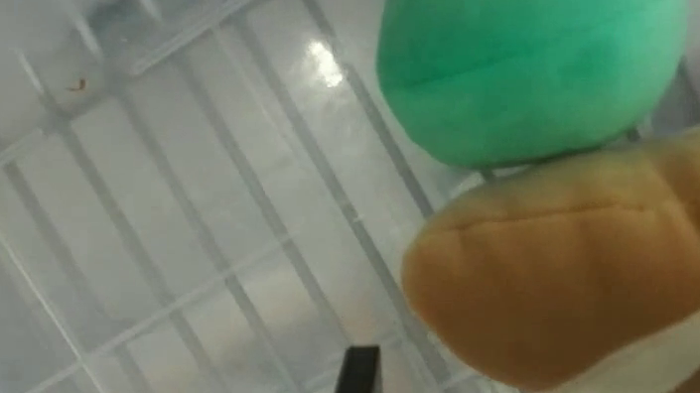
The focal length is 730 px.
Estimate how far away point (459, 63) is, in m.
0.15
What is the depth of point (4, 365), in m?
0.22
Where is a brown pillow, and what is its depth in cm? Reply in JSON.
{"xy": [661, 254], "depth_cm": 13.9}
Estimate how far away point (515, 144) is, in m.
0.16
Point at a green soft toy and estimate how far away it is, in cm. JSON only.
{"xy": [532, 47], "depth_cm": 14.3}
